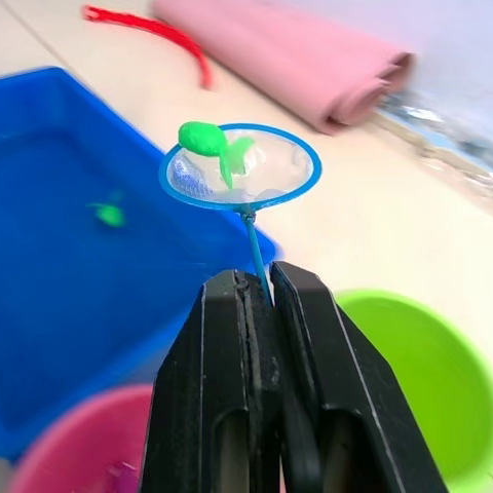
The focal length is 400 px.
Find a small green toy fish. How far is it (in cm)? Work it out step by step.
Position in the image: (199, 138)
Edges: (194, 121), (244, 167)
Span in the image = sqrt((244 - 194)^2 + (167 - 121)^2) = 68 px
Real span ≈ 3.4 cm
Depth = focal length * real span / span in the image = 400 * 3.4 / 68 = 20.0 cm
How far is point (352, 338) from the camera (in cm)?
6.6
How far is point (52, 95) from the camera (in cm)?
38.3
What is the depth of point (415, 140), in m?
0.545
